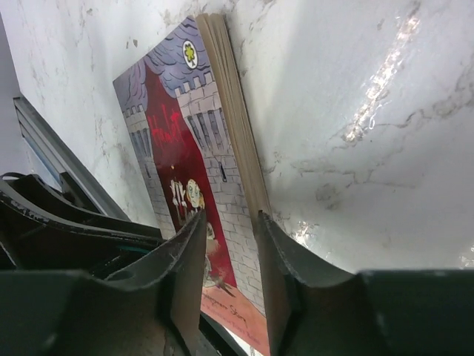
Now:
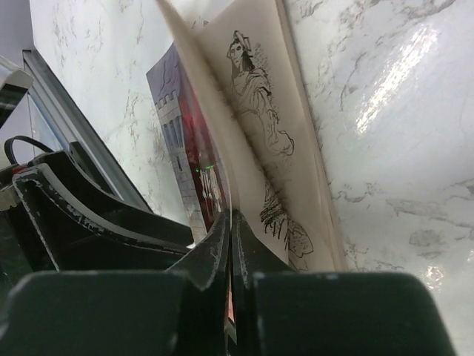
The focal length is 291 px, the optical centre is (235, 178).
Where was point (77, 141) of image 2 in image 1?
[66, 171]
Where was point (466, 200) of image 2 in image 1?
[343, 149]
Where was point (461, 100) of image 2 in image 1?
[316, 62]
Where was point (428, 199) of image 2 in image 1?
[318, 155]
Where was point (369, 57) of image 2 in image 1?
[248, 42]
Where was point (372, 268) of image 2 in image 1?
[298, 230]
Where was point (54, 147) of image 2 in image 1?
[48, 180]
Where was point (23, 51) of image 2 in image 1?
[13, 99]
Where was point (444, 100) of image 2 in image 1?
[305, 65]
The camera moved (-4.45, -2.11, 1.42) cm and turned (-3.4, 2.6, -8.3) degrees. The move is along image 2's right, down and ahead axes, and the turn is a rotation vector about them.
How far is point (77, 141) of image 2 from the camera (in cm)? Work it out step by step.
Same point in image 1: (66, 171)
Lens distortion: small
With the camera's turn undone = (66, 171) rotated by (3.4, -2.6, 8.3) degrees = (51, 127)
Shift in x = 51 - 77 = -26 px
Pixels from centre = 51 - 235 = -184 px
Depth = (focal length * move right - pixels from centre * move ahead) / shift = (291 * (-4.45) - (-184) * 1.42) / (-26) = (-1294.95 - (-261.28)) / (-26) = -1033.67 / (-26) = 39.8 cm
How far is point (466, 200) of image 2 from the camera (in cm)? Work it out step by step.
Same point in image 1: (343, 149)
Lens distortion: small
With the camera's turn undone = (343, 149) rotated by (3.4, -2.6, 8.3) degrees = (333, 147)
Shift in x = 333 - 466 = -133 px
Pixels from centre = 333 - 235 = 98 px
Depth = (focal length * move right - pixels from centre * move ahead) / shift = (291 * (-4.45) - 98 * 1.42) / (-133) = (-1294.95 - 139.16) / (-133) = -1434.11 / (-133) = 10.8 cm
